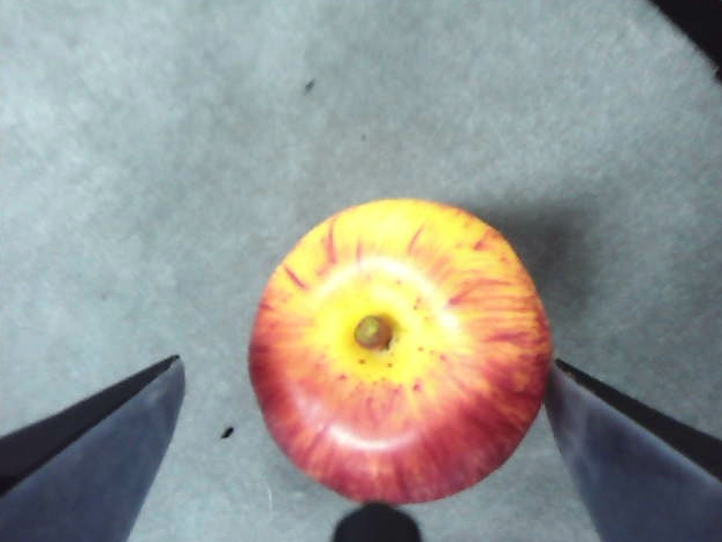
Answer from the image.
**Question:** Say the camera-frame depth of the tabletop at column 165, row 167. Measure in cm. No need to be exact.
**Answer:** ~18 centimetres.

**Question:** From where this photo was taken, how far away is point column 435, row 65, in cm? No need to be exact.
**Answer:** ~17 centimetres.

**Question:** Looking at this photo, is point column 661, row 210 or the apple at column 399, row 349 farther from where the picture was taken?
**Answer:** Point column 661, row 210.

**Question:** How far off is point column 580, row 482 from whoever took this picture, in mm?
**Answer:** ~115 millimetres.

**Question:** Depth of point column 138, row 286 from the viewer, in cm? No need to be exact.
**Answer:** ~18 centimetres.

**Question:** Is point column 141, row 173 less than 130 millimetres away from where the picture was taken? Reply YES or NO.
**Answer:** NO.

